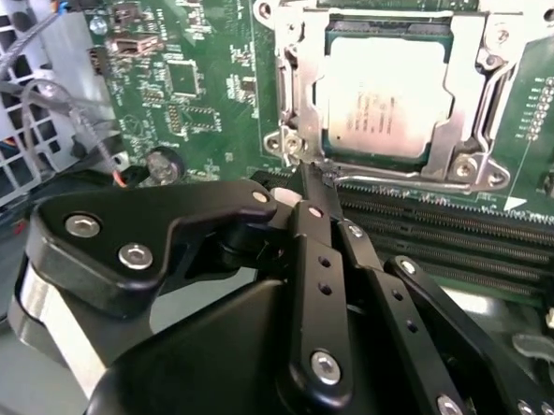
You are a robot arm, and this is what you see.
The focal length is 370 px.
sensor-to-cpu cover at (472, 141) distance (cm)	13
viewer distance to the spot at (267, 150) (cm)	18
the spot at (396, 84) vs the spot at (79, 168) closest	spot at (396, 84)
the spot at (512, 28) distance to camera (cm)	11
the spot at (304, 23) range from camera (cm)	13
